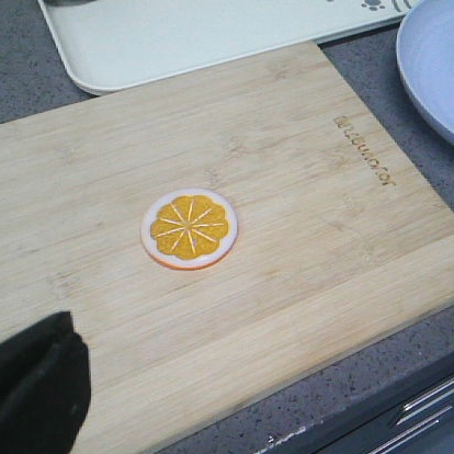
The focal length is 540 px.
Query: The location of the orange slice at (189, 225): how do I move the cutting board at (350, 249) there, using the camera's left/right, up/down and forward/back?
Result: Left by 9.7 cm, up by 1.5 cm, back by 0.3 cm.
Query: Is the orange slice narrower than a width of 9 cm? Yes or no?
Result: Yes.
